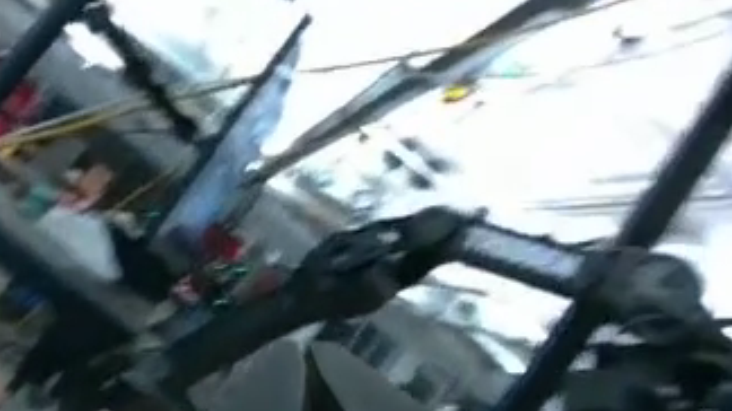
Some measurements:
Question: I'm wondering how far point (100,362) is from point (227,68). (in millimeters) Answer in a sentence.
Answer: Between point (227,68) and point (100,362), the distance is 3648 millimeters.

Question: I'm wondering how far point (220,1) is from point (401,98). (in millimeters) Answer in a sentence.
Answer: Between point (401,98) and point (220,1), the distance is 1220 millimeters.

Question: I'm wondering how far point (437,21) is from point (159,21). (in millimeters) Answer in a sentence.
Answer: Between point (159,21) and point (437,21), the distance is 1605 millimeters.

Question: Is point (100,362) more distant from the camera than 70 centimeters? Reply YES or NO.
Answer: YES

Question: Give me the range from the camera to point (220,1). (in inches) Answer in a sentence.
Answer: In camera coordinates, point (220,1) has a depth of 170.7 inches.

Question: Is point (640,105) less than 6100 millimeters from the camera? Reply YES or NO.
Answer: YES

